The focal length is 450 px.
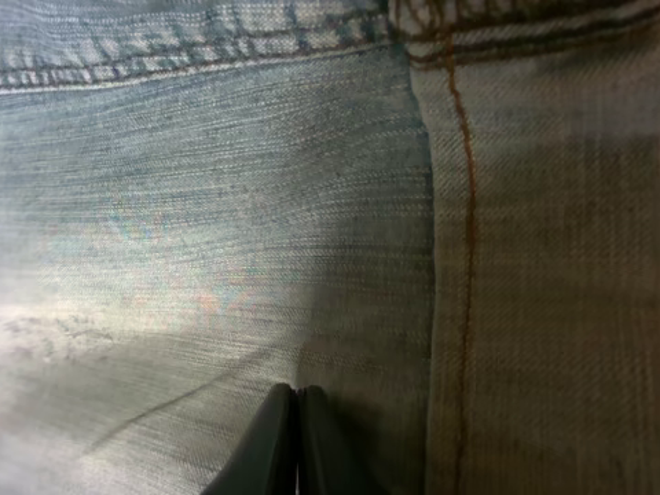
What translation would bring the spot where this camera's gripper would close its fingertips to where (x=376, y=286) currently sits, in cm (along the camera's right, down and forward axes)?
(1.7, -2.6, 0.2)

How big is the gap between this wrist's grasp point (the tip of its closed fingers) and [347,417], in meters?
0.012

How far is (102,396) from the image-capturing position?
0.425 ft

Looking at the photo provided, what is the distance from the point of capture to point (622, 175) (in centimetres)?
7.9

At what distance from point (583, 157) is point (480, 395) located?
48mm

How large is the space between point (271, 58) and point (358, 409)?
7.8 centimetres

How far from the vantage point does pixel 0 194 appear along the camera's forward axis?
0.132 meters

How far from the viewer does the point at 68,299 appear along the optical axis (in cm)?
12.9

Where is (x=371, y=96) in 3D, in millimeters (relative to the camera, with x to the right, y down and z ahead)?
(8, -30, 89)

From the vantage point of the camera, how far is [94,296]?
4.91 inches

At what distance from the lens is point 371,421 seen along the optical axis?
9.7 centimetres

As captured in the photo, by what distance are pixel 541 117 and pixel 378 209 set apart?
34mm

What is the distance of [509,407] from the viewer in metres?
0.088

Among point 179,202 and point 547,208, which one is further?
point 179,202

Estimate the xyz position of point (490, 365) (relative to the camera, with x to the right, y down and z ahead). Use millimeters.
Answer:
(31, 23, 89)

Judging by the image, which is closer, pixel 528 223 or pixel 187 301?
pixel 528 223

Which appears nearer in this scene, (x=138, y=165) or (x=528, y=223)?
(x=528, y=223)

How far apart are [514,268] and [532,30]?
41 mm

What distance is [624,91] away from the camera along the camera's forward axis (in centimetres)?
7.6

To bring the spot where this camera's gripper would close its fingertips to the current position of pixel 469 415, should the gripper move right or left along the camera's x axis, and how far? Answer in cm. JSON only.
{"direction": "right", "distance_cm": 3.5}

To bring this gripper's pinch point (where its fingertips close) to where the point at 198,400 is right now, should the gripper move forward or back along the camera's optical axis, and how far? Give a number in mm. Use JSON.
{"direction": "forward", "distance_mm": 20}

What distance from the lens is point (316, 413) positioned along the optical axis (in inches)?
3.01

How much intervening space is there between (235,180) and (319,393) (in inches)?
2.03

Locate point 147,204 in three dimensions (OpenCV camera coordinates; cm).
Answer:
(-4.8, -1.1, 11.3)

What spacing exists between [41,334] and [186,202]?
0.075 m
